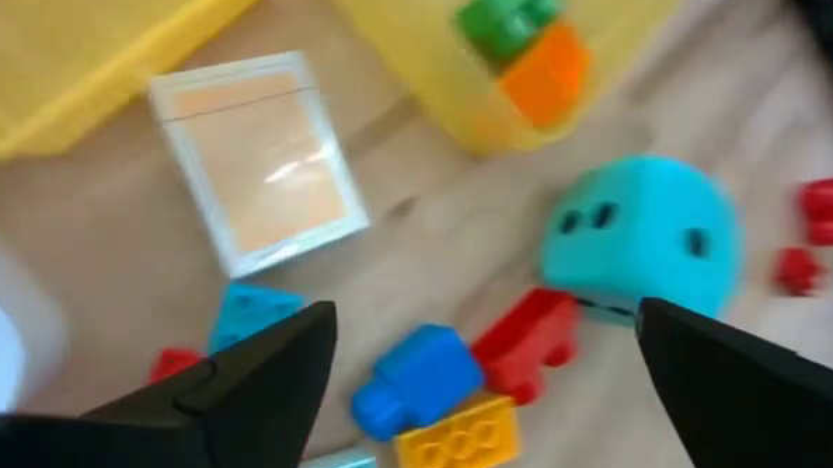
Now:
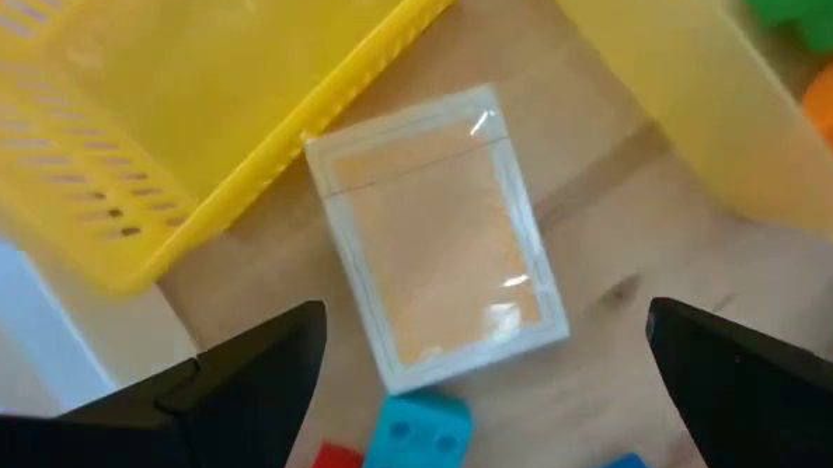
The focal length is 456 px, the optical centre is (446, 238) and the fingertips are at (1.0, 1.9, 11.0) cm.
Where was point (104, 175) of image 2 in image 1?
out of view
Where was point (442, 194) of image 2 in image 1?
[265, 123]
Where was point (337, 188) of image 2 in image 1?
[176, 115]
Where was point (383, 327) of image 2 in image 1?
[225, 223]
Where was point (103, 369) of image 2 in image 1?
out of view
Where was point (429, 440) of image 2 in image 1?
[268, 307]
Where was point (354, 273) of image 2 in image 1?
[197, 185]
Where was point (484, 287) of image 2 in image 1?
[303, 193]
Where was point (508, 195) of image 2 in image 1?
[316, 127]
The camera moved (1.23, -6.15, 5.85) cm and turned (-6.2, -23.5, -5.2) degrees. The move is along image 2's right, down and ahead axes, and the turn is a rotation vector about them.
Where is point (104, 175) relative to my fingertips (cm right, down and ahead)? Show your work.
Match in image 1: out of view, so can't triangulate
Depth: about 14.1 cm
Right of the camera = (x - centre x) * depth / focal length = (104 - 446) * 14.1 / 456 = -10.6 cm
Down from the camera = (y - centre y) * depth / focal length = (175 - 238) * 14.1 / 456 = -1.9 cm
Offset = (right, down, depth) - fingertips = (-10.6, -1.9, 14.1) - (1.0, 1.9, 11.0) = (-11.6, -3.8, 3.1) cm
Is that point where the fingertips would close? no
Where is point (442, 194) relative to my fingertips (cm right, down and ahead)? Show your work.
Match in image 1: (265, 123)
Lens distortion: small
With the camera's turn undone = (265, 123) rotated by (6.2, 23.5, 5.2) degrees = (471, 71)
Shift in y = 71 - 194 = -123 px
Pixels from centre = 71 - 238 = -167 px
Depth = (focal length * move down - pixels from centre * move ahead) / shift = (456 * (-6.15) - (-167) * 5.85) / (-123) = (-2804.4 - (-976.95)) / (-123) = -1827.45 / (-123) = 14.9 cm
Right of the camera = (x - centre x) * depth / focal length = (442 - 446) * 14.9 / 456 = -0.1 cm
Down from the camera = (y - centre y) * depth / focal length = (194 - 238) * 14.9 / 456 = -1.4 cm
Offset = (right, down, depth) - fingertips = (-0.1, -1.4, 14.9) - (1.0, 1.9, 11.0) = (-1.1, -3.3, 3.9) cm
Is that point where the fingertips would close? no
